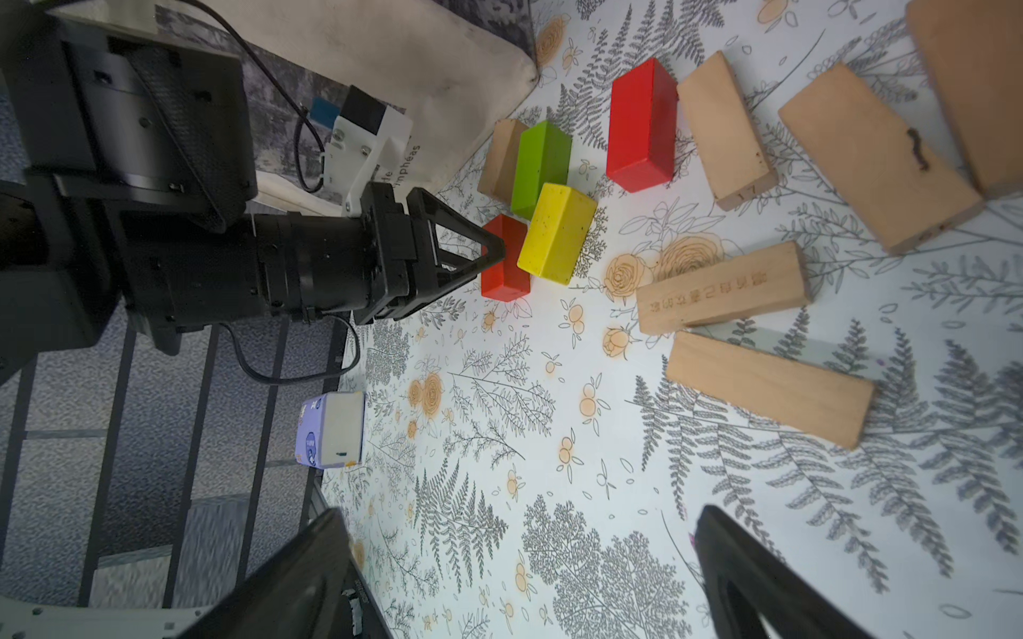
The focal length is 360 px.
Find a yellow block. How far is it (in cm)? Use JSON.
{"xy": [562, 216], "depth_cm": 24.0}
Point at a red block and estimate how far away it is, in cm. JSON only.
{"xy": [644, 96], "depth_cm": 20.0}
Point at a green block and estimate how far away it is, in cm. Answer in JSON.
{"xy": [545, 145], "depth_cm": 26.4}
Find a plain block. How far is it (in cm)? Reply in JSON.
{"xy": [907, 194], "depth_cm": 12.7}
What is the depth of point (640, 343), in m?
0.213
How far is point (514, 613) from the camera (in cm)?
25.9
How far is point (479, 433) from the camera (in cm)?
31.8
